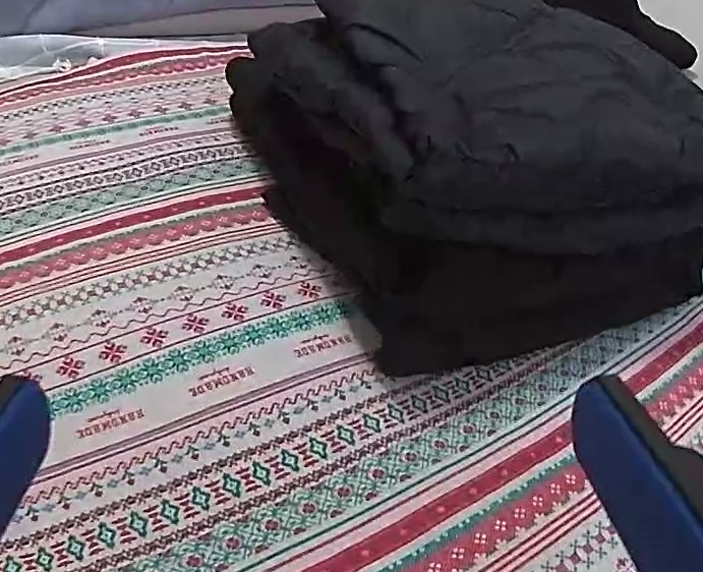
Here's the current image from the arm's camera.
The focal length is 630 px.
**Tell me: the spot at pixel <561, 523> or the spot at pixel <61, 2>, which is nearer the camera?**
The spot at pixel <561, 523>

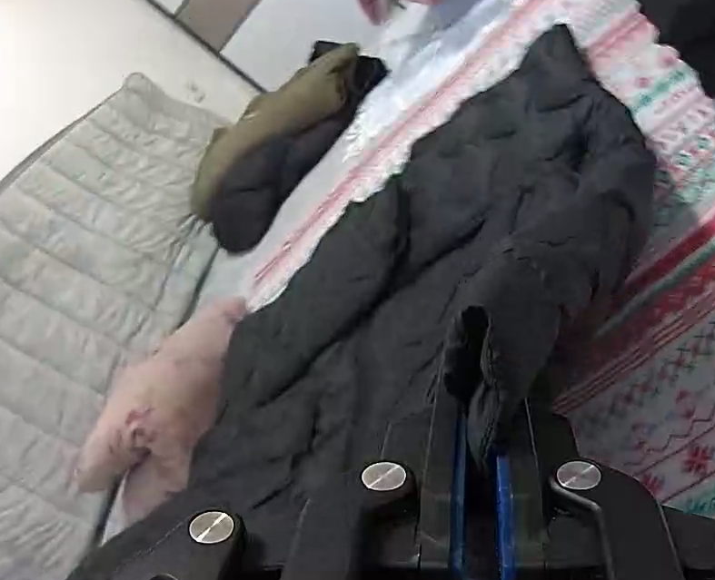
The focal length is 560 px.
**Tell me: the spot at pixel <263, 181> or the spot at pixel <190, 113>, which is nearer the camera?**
The spot at pixel <263, 181>

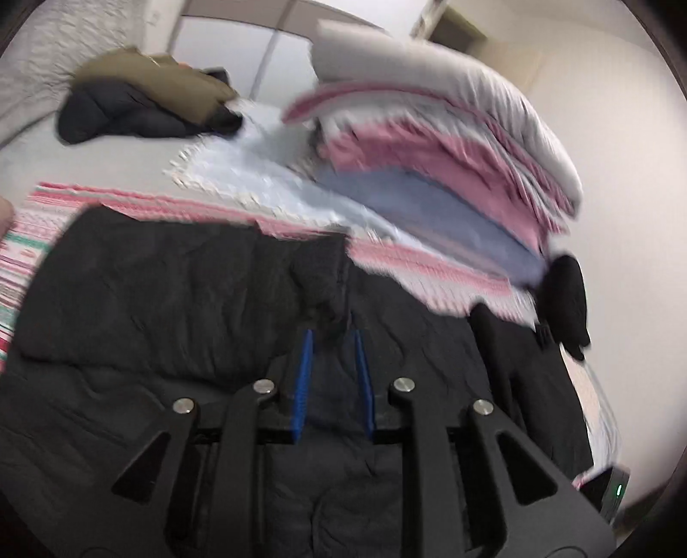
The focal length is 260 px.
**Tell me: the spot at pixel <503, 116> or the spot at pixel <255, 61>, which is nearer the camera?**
The spot at pixel <503, 116>

